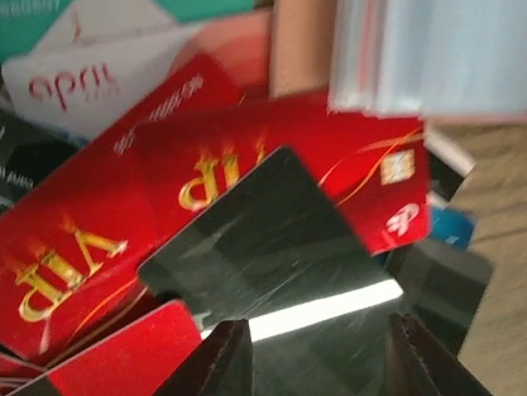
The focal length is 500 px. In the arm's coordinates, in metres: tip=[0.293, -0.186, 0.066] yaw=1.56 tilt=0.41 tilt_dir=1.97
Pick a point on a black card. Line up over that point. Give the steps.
Black card: pixel (274, 265)
Spot straight below the gripper: (253, 246)
Gap right in the image ≈ 0.006 m
Gap up in the image ≈ -0.007 m
Image right, in the arm's axes = (cos(yaw), sin(yaw)) = (cos(1.56), sin(1.56)) = (0.011, 1.000)
Image up, in the arm's axes = (-sin(yaw), cos(yaw)) = (-1.000, 0.011)
Move = gap right × image right + gap up × image up = 0.006 × (0.011, 1.000) + (-0.007) × (-1.000, 0.011) = (0.007, 0.006) m
Goal = tip + move = (0.293, -0.186) + (0.007, 0.006) = (0.300, -0.180) m
Length of the move = √(0.007² + 0.006²) = 0.009 m
Lined up before moving (within 0.02 m)? 0.009 < 0.02, so yes
